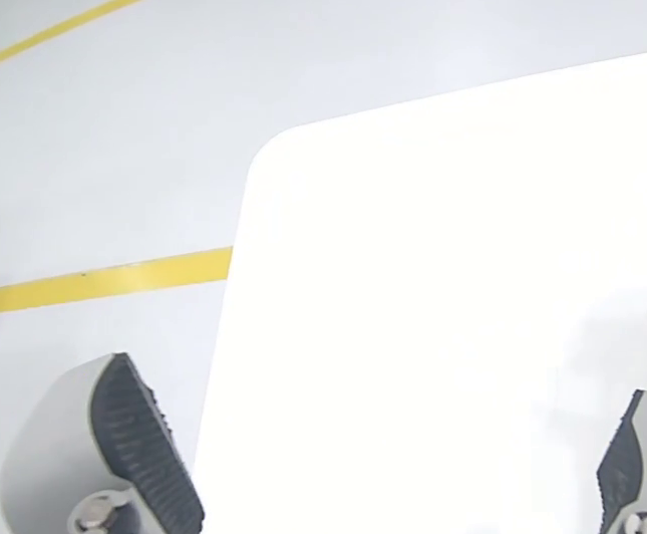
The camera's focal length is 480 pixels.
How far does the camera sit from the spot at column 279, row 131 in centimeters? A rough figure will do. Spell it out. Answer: One hundred fifty-nine centimetres.
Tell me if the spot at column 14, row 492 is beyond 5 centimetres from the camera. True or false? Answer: True.
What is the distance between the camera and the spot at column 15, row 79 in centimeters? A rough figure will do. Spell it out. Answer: Two hundred fifty-eight centimetres.
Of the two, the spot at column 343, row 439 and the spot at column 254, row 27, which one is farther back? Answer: The spot at column 254, row 27.
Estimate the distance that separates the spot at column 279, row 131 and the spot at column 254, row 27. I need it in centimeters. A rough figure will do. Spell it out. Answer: Fifty-six centimetres.
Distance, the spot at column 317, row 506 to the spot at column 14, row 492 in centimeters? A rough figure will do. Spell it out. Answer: Twenty-seven centimetres.
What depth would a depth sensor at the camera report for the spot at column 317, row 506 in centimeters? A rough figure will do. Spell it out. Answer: Thirty-two centimetres.
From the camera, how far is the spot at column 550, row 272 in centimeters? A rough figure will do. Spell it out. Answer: Thirty-five centimetres.
